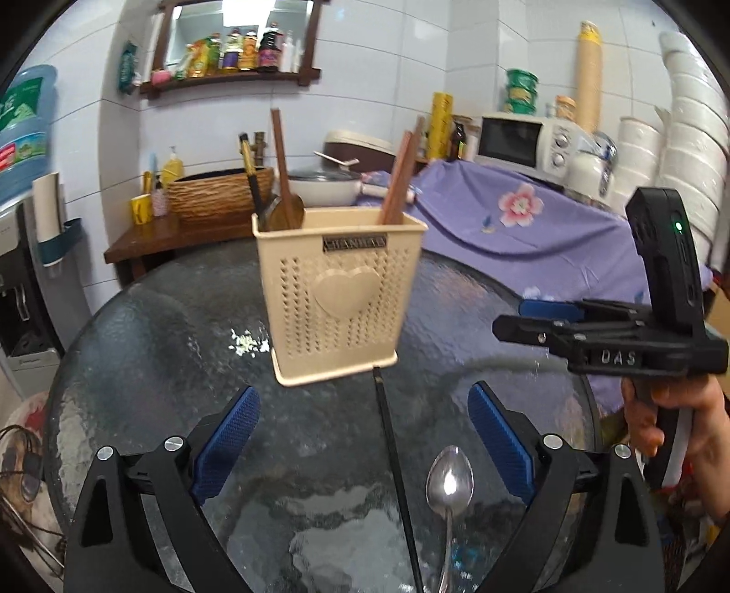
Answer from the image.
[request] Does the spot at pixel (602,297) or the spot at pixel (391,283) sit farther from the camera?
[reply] the spot at pixel (602,297)
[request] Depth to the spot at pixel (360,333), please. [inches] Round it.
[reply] ~11 in
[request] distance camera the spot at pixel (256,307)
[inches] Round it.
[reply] ~15 in
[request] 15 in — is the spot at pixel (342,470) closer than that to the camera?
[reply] yes
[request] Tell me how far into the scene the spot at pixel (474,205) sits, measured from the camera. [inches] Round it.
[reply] ~36 in
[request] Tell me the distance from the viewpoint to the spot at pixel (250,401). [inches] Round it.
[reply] ~4 in
